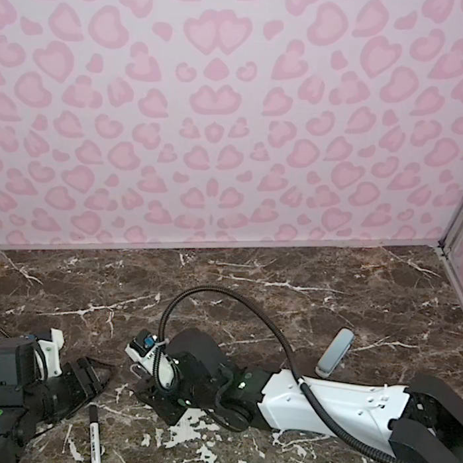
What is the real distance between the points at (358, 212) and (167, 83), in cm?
55.5
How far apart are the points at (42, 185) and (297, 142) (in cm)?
57.5
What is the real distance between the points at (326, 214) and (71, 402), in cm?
77.3
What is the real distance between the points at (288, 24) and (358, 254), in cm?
55.8
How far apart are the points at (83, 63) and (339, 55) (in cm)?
47.7
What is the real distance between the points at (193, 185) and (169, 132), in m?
0.140
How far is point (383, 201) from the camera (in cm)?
117.5
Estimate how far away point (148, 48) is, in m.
0.915
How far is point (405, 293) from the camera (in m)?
1.132
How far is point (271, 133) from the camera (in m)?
1.042
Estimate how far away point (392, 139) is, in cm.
105.1
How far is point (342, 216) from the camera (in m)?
1.209
